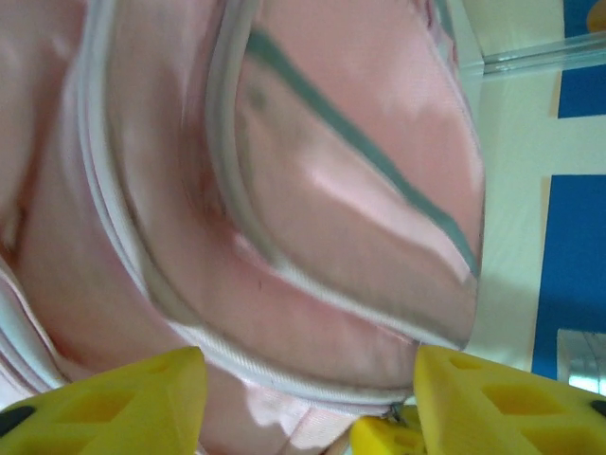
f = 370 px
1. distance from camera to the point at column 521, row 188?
71.1 centimetres.
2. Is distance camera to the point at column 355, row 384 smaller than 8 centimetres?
Nope
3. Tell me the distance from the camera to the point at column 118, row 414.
Roughly 6.2 centimetres from the viewpoint.
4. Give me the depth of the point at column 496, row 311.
It's roughly 69.1 centimetres from the lens.
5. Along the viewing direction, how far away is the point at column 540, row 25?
About 63.7 centimetres.
